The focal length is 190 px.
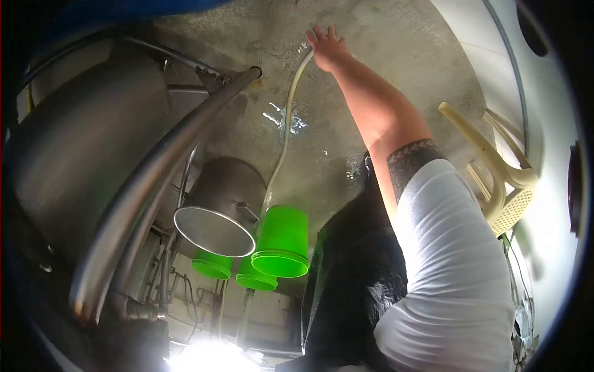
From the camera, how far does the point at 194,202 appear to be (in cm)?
63.8

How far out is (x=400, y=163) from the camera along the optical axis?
183mm

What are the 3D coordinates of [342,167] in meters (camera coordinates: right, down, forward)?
(0.215, -0.093, 0.800)

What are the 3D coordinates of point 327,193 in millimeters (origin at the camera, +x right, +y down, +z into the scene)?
(172, 18, 935)

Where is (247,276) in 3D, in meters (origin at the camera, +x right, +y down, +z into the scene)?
(-0.301, 0.572, 1.145)

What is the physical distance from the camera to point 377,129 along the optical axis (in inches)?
9.24

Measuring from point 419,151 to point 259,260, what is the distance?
984mm

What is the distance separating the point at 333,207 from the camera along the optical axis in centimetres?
100.0

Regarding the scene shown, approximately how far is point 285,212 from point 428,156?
0.914 metres

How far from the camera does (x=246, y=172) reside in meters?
0.840

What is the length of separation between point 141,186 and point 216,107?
0.235 m

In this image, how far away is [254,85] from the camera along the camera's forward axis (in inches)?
23.23

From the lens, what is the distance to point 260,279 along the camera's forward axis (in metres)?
1.163

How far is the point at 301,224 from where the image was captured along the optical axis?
1.023m

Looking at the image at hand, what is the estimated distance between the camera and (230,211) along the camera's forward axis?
66.6 centimetres
